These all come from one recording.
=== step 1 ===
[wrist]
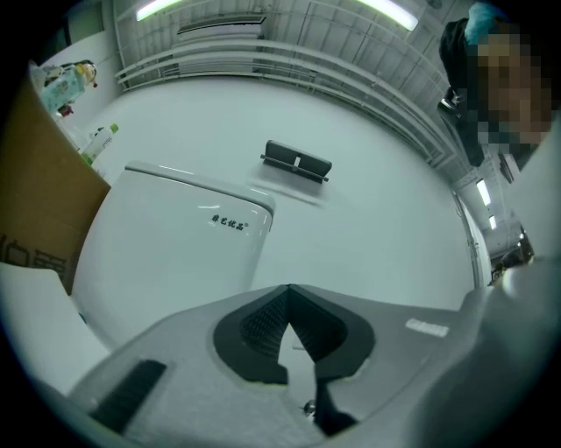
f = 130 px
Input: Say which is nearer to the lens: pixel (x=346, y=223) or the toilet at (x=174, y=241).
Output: The toilet at (x=174, y=241).
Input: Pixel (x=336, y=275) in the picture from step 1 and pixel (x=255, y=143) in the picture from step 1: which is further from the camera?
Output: Pixel (x=255, y=143) in the picture from step 1.
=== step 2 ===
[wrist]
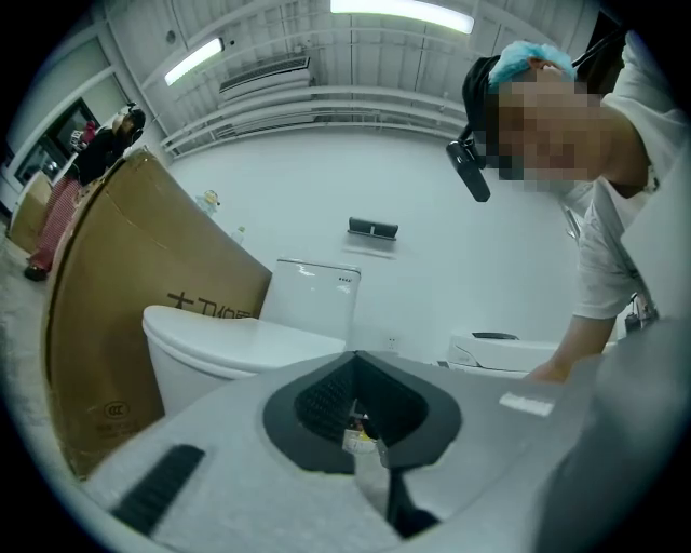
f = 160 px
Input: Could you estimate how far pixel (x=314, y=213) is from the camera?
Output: 1.063 m.
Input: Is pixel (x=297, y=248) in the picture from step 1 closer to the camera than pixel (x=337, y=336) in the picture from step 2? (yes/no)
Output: Yes.
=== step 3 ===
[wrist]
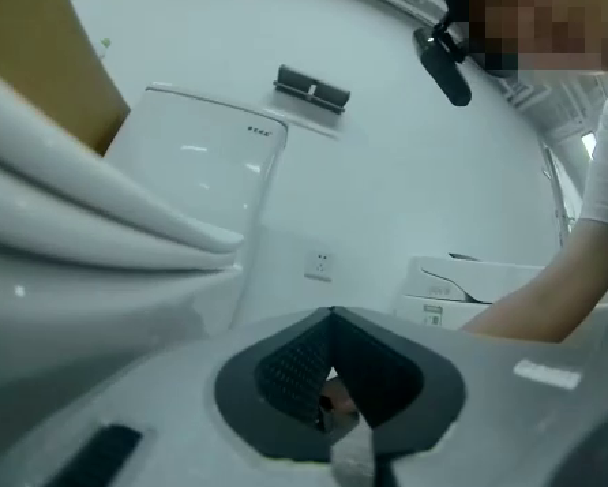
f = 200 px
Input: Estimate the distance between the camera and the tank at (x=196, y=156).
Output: 0.345 m.
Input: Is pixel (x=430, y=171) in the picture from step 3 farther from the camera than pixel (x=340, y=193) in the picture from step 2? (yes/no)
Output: No.
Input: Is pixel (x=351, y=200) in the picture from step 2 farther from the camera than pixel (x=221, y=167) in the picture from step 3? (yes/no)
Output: Yes.
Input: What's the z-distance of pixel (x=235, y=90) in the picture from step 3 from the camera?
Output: 0.634 m.
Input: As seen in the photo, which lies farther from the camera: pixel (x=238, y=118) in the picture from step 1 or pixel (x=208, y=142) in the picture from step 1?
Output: Pixel (x=238, y=118) in the picture from step 1.
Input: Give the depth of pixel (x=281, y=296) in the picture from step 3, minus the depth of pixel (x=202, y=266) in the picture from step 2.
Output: 0.271 m.
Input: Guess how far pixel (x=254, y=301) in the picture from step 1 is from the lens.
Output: 0.080 m.
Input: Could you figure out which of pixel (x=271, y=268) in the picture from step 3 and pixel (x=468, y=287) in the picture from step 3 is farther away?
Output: Pixel (x=271, y=268) in the picture from step 3.
